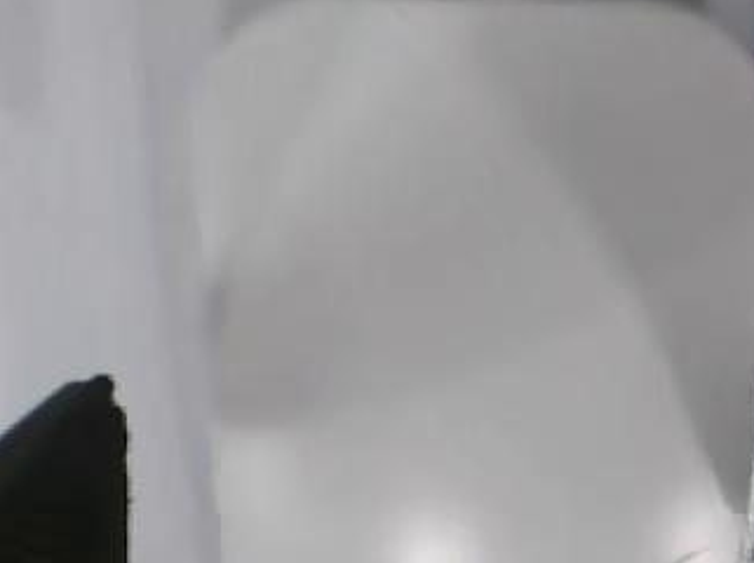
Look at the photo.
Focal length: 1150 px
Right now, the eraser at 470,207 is 2.6 centimetres from the gripper tips.
